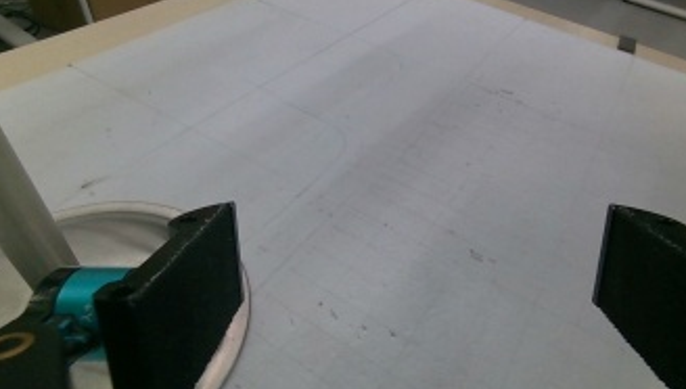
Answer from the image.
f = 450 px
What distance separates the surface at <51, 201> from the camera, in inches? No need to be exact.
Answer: Around 10 inches.
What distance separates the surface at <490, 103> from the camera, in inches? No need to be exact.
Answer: Around 15 inches.
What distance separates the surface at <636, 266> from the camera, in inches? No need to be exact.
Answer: Around 3 inches.
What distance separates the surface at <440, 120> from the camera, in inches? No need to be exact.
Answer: Around 14 inches.
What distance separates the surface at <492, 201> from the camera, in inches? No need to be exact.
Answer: Around 12 inches.
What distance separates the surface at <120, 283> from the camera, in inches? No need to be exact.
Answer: Around 3 inches.
